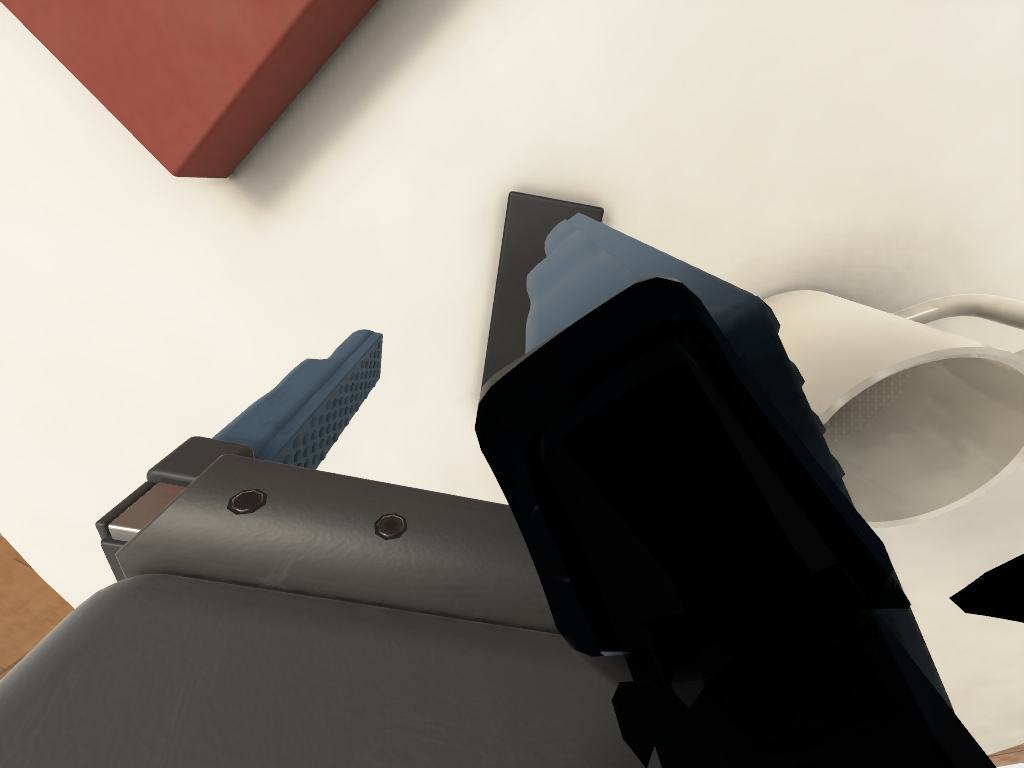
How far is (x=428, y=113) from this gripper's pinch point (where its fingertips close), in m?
0.146

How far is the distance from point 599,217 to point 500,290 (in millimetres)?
64

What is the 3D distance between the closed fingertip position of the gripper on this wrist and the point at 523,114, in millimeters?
137

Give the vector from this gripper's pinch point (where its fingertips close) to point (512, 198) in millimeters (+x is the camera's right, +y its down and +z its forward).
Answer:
(-3, -95, 39)

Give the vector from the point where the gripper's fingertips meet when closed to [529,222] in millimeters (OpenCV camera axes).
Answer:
(6, -85, 44)

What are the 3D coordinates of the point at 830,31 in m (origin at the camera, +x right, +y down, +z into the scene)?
(0.141, -0.156, 0.167)

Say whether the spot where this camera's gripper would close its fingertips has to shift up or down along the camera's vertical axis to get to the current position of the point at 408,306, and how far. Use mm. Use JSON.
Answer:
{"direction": "up", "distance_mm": 48}

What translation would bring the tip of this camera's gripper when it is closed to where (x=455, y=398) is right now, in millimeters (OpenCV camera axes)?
(-42, 9, 109)

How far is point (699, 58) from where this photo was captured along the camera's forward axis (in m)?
0.173

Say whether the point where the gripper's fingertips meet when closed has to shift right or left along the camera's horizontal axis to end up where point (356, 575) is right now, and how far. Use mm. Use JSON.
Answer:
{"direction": "left", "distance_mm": 24}

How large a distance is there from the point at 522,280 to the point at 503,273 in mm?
11

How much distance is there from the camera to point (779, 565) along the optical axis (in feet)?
0.089

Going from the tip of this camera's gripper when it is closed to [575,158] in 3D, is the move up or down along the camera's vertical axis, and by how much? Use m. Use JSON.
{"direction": "up", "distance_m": 0.116}

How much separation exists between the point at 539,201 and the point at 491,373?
10.1 cm

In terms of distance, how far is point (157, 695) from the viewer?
0.115 ft

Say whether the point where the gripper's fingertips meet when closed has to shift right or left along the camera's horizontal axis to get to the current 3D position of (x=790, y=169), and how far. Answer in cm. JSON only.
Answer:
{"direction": "right", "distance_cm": 13.8}

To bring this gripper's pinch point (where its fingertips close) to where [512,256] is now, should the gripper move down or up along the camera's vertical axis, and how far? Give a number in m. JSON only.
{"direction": "up", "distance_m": 0.070}

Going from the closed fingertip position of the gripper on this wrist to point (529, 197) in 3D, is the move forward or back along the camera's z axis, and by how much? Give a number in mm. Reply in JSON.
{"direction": "forward", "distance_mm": 39}

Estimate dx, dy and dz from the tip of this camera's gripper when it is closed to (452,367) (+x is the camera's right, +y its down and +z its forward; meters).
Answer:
(-0.043, -0.012, 0.098)

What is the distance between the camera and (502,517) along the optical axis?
0.063m
